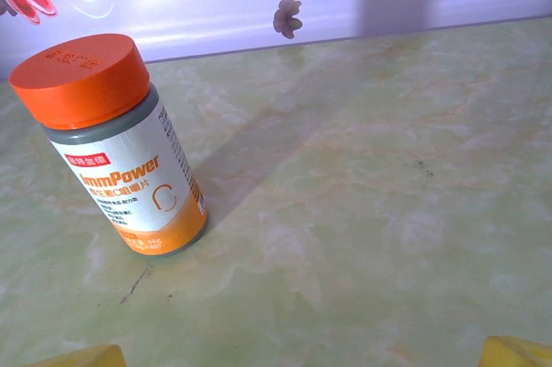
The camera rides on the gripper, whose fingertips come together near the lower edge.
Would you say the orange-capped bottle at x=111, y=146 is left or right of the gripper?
Hmm, left.
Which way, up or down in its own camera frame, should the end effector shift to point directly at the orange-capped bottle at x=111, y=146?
Camera frame says up.
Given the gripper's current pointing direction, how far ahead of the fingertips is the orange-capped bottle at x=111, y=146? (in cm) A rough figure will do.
8 cm more.
